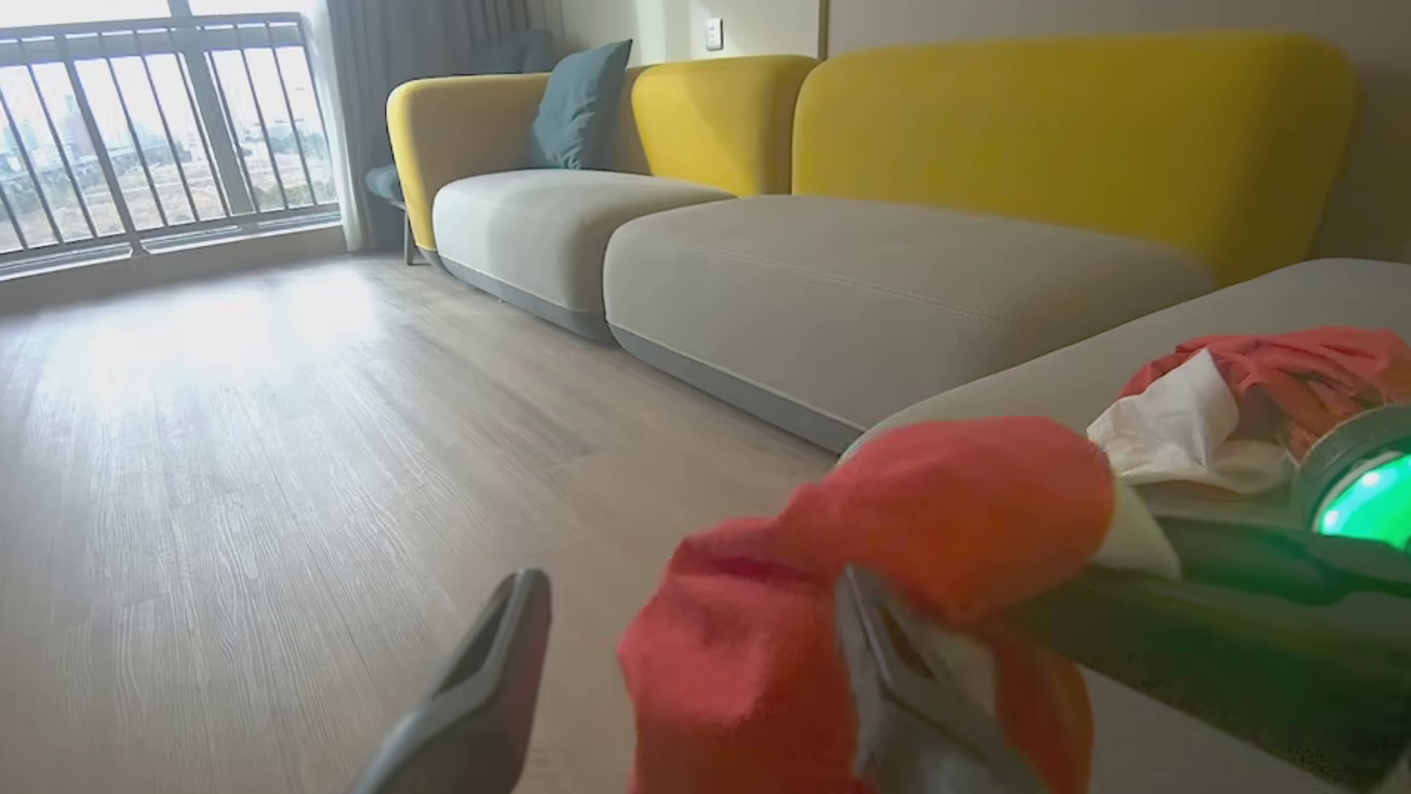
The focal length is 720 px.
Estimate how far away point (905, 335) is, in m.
1.030
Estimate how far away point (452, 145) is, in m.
2.455
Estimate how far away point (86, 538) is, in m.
1.182
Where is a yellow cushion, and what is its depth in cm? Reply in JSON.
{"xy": [1143, 135], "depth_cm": 119.3}
